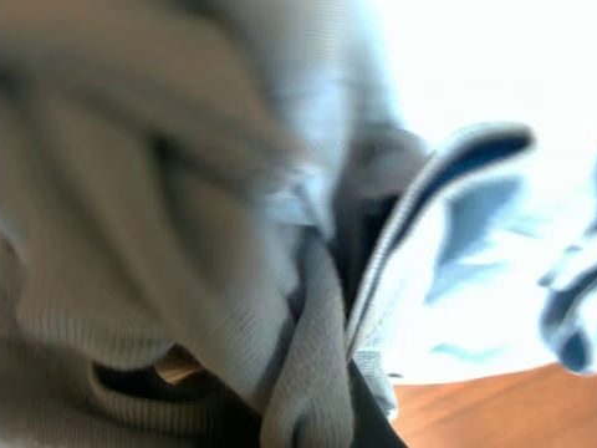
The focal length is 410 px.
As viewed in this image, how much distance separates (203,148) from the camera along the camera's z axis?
124mm

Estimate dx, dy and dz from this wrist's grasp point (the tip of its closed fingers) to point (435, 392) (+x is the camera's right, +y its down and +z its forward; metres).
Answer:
(0.081, 0.066, 0.141)

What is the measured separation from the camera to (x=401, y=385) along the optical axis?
225mm

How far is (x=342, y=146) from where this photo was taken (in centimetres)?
13.7

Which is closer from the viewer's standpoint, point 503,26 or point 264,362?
point 264,362

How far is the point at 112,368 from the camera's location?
110 mm

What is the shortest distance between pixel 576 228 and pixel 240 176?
156 millimetres

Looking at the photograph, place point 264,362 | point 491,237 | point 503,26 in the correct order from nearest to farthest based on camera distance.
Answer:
point 264,362 → point 503,26 → point 491,237

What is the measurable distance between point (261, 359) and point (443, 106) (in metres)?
0.11

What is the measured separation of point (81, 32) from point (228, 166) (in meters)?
0.05

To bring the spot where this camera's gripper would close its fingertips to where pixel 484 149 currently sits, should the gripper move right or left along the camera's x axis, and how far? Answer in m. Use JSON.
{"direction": "right", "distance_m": 0.069}

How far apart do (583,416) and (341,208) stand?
0.30 m

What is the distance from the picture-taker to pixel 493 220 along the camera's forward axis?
0.543ft

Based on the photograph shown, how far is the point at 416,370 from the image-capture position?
21.5 cm

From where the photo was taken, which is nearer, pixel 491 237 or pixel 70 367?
pixel 70 367

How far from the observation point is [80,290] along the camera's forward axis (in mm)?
113

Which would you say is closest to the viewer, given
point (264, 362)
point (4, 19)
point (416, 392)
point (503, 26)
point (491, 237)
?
point (264, 362)

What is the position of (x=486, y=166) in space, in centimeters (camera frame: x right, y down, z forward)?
(7.0, -2.2, 14.9)

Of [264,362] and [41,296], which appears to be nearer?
[264,362]

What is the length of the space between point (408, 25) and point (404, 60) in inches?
0.41

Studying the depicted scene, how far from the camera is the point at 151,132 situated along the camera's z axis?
0.395 ft

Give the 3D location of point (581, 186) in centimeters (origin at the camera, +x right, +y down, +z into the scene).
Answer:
(12.2, -1.6, 17.0)

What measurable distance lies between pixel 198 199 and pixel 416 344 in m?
0.14

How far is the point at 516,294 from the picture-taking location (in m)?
0.20

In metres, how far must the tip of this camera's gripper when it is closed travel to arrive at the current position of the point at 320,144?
0.07

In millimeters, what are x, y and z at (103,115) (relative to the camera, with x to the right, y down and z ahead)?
(-56, -31, 116)

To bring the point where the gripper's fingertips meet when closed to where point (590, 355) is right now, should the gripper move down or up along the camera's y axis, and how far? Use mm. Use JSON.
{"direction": "down", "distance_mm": 44}
